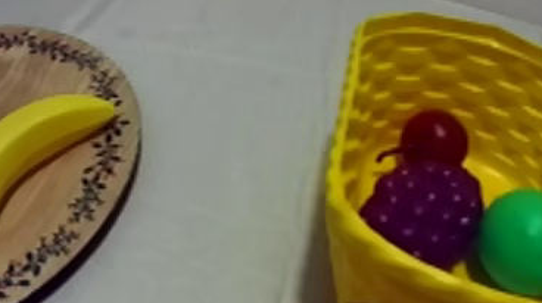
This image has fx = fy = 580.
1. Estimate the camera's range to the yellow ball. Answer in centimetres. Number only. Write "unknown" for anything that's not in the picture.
unknown
2. Is pixel x=78, y=19 less than 98 centimetres from the camera?
Yes
3. Locate the small red fruit and estimate the distance from the camera (centimetres). Write "unknown" for anything that's not in the picture.
x=435, y=137, 36.6 centimetres
4. Find a green ball. Give the pixel, then the depth in centimetres. Write "unknown" for anything that's not in the picture.
x=528, y=243, 29.1 centimetres
5. Could you tell me how far apart pixel x=0, y=77 and pixel x=56, y=16 really are, in centimetres? Number only.
10.5
